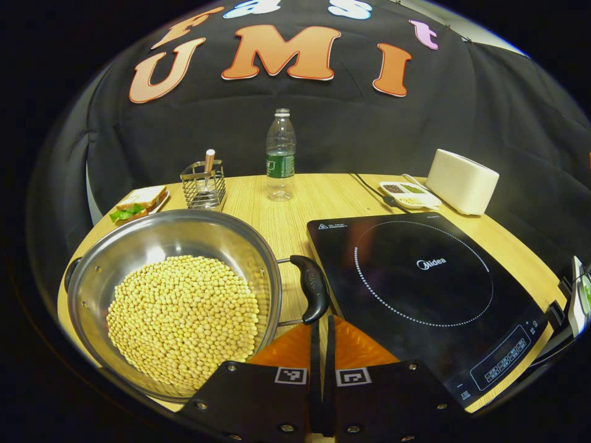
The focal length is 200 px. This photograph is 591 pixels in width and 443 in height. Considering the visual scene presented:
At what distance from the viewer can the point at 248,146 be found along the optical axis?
621 millimetres

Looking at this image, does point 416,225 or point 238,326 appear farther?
point 416,225

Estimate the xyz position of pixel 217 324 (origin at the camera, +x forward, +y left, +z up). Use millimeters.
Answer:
(168, 85, -119)

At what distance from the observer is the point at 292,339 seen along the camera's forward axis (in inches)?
3.98

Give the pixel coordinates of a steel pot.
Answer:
[131,246]

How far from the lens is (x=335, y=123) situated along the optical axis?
596 mm

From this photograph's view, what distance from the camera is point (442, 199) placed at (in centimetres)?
45.3

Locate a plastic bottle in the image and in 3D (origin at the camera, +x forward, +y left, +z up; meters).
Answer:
(280, 156), at (0.388, 0.034, 0.152)

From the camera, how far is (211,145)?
59.8 cm

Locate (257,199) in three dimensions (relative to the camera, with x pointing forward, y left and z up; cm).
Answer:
(45.5, 9.1, 6.0)

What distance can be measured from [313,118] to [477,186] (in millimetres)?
554

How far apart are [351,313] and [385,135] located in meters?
0.736

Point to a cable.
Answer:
[370, 187]

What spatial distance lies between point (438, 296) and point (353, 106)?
687 millimetres

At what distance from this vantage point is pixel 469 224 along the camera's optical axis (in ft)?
1.169

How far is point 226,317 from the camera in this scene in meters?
0.177

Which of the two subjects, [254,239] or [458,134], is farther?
[458,134]

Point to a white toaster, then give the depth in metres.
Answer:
[462, 181], 0.365 metres

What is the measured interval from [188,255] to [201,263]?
0.032m

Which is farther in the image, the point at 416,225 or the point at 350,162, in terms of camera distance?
the point at 350,162

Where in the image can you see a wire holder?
(202,183)

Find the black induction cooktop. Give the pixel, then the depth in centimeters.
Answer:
[420,289], 15.8 centimeters

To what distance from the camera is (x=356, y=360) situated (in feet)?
0.236
